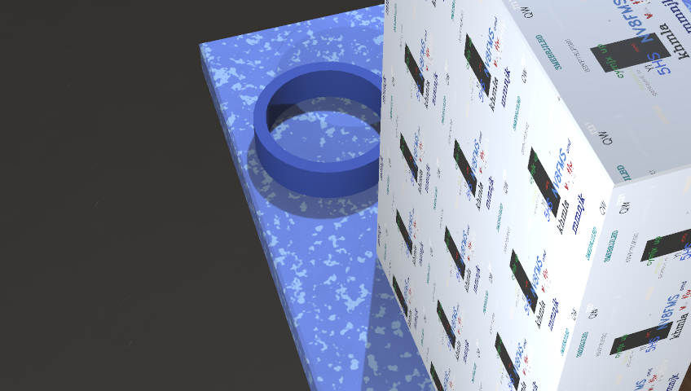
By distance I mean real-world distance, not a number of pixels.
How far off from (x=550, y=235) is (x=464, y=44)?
0.083 m

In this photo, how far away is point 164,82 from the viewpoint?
2018mm

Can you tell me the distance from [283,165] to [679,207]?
1.189ft

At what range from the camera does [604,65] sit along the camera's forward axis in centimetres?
37.9

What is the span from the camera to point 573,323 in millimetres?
408

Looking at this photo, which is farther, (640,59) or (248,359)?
(248,359)

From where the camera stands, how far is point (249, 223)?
6.003ft

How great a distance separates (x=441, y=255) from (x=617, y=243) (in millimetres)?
182

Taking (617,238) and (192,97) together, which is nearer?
(617,238)

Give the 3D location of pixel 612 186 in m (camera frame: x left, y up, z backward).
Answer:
(-0.078, 0.003, -0.349)

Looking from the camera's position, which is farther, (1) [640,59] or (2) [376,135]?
(2) [376,135]

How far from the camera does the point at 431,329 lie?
60.4cm

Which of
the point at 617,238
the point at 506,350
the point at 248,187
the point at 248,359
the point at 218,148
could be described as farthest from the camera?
the point at 218,148

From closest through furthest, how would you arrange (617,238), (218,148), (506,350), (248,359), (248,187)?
(617,238), (506,350), (248,187), (248,359), (218,148)

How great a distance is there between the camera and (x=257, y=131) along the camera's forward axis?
28.13 inches

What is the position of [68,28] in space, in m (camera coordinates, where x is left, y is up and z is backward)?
(0.490, 0.294, -2.100)

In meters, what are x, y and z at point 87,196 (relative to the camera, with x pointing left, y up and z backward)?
(0.404, -0.002, -1.863)

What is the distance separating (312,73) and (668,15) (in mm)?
376

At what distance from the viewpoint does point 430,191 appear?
0.540 m

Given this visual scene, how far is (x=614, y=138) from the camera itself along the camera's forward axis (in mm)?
360

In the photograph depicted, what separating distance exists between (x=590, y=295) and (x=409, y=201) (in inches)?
7.75

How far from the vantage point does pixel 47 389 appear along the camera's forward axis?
1.649 m

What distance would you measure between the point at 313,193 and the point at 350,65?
0.302ft
